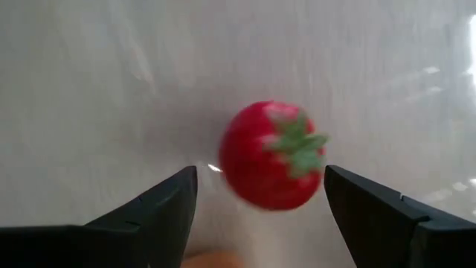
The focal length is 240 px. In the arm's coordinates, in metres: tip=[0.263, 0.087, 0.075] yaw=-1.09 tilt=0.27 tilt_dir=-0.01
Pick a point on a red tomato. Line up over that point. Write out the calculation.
Red tomato: pixel (271, 146)
Spot straight below the gripper: (255, 163)
Error right in the image ≈ 0.009 m
Error up in the image ≈ 0.009 m
Image right, in the arm's axes = (cos(yaw), sin(yaw)) = (cos(-1.09), sin(-1.09)) = (0.462, -0.887)
Image up, in the arm's axes = (-sin(yaw), cos(yaw)) = (0.887, 0.462)
Move = error right × image right + error up × image up = 0.009 × (0.462, -0.887) + 0.009 × (0.887, 0.462) = (0.012, -0.004) m
Target = tip + move = (0.263, 0.087) + (0.012, -0.004) = (0.275, 0.083) m
Distance to move = √(0.012² + (-0.004)²) = 0.013 m
Lined up already (within 0.02 m)? 0.013 < 0.02, so yes
